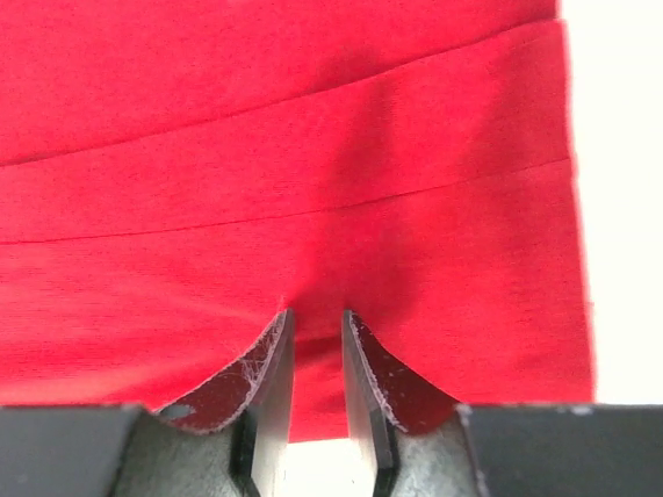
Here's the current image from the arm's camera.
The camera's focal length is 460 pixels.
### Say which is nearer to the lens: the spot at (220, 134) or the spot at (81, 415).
That would be the spot at (81, 415).

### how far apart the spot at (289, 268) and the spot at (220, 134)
My estimate is 4.7 centimetres.

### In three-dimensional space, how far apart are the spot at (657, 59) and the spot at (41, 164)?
About 18.9 centimetres, straight-line.

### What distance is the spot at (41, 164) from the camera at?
Estimated at 14.3 centimetres.

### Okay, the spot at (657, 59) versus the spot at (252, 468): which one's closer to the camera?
The spot at (252, 468).

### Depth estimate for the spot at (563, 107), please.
I'd say 13.4 centimetres.

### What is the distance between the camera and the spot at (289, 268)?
The camera is 14.6 centimetres from the spot at (289, 268).

